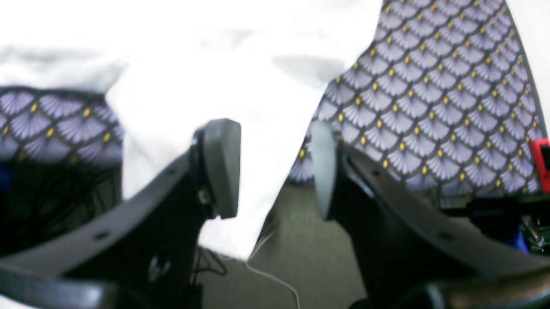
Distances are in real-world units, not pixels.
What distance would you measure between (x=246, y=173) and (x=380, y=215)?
132 mm

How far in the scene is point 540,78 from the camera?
26.5 centimetres

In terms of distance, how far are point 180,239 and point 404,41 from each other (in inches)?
11.20

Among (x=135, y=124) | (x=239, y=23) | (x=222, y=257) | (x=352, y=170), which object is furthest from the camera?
(x=222, y=257)

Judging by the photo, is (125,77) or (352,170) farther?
(125,77)

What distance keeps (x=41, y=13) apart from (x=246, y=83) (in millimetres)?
180

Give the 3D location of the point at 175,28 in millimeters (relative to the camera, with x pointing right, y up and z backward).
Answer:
(-89, 112, -209)

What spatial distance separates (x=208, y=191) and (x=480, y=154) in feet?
0.866

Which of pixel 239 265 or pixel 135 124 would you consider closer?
pixel 135 124

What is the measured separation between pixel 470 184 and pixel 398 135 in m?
0.082

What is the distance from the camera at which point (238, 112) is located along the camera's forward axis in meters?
0.199

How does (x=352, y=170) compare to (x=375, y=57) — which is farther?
(x=375, y=57)

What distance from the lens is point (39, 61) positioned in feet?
0.600

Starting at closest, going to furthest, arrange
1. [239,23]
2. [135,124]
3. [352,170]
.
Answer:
[352,170] → [135,124] → [239,23]

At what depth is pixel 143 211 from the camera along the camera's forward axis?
64 mm

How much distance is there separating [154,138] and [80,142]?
0.216 feet

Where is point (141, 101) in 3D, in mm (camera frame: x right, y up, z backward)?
(-102, 41, -178)

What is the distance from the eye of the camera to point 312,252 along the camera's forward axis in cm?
87.8

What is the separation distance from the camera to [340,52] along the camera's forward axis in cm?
20.6

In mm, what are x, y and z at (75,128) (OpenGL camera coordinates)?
(-158, 20, -185)

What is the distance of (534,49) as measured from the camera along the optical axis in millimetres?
277

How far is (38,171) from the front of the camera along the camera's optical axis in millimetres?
182

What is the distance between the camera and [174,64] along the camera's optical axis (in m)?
0.196
